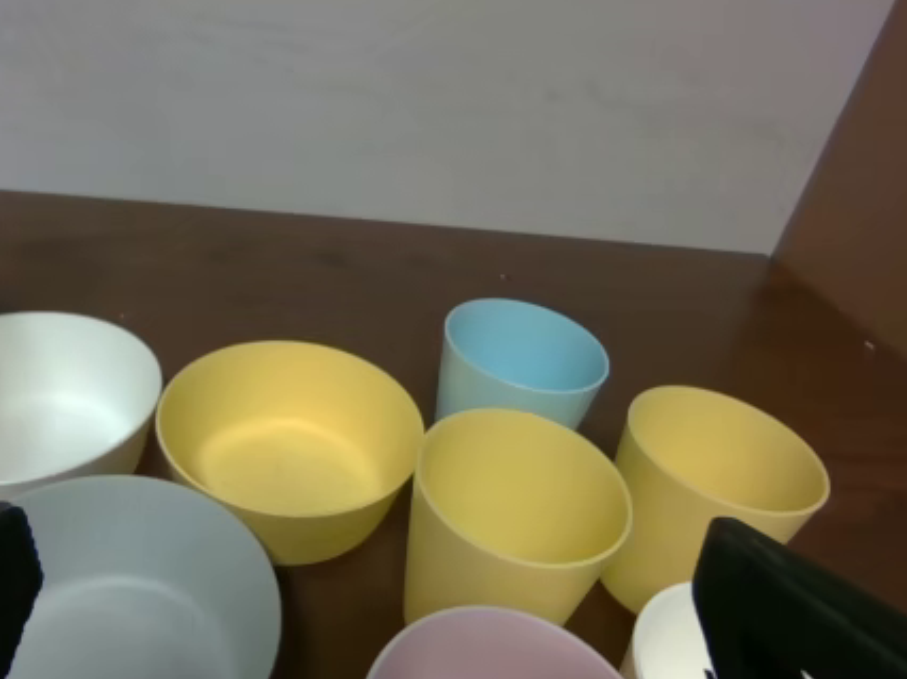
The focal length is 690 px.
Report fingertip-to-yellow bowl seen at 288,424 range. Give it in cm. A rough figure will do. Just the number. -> 27
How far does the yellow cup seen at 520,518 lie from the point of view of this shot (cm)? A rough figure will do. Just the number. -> 28
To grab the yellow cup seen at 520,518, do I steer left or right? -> right
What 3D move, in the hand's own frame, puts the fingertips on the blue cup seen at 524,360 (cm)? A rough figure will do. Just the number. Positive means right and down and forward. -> (8, 10, 24)
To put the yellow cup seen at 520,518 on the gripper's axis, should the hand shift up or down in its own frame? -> down
